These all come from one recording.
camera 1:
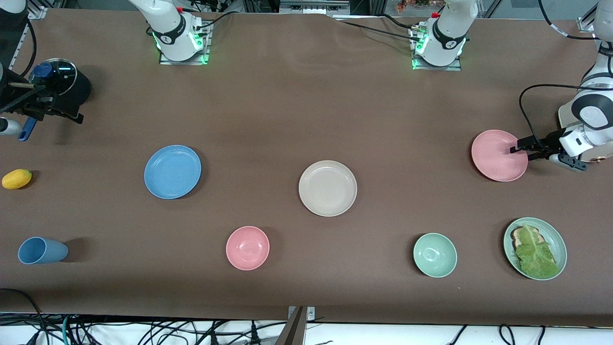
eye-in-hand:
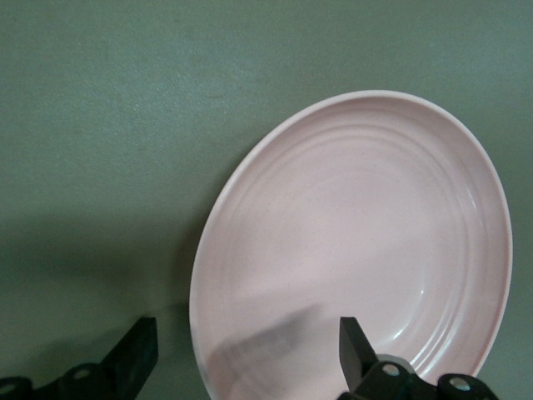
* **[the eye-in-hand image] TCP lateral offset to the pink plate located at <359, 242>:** right 0.062 metres
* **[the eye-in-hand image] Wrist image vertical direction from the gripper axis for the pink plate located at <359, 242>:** up
